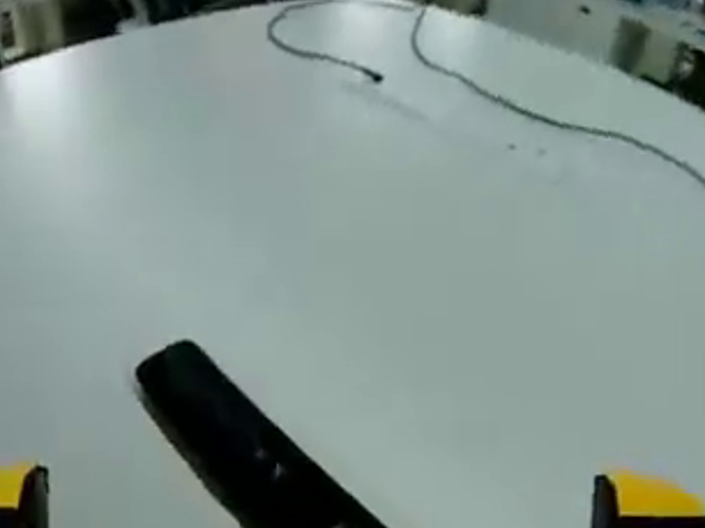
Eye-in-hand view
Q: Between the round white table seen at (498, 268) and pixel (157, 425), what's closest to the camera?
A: Pixel (157, 425)
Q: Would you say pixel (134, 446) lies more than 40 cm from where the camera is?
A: No
